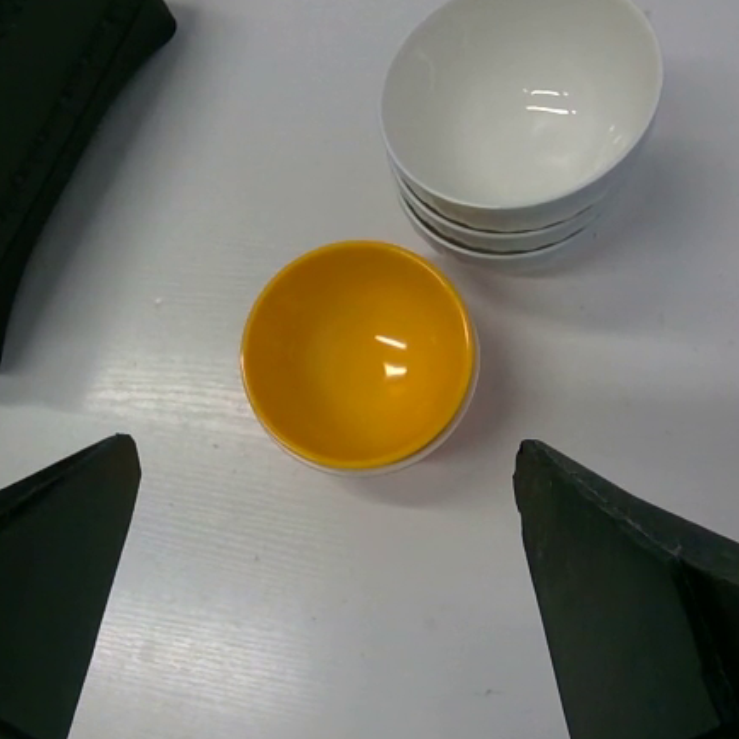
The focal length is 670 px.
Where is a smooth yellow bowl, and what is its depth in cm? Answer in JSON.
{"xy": [360, 337], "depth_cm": 35.5}
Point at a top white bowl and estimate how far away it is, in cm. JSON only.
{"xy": [523, 91], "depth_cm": 31.9}
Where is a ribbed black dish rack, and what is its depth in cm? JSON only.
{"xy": [28, 45], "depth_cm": 36.2}
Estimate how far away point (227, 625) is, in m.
0.365
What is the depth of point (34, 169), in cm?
39.8
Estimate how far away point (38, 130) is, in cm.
39.1
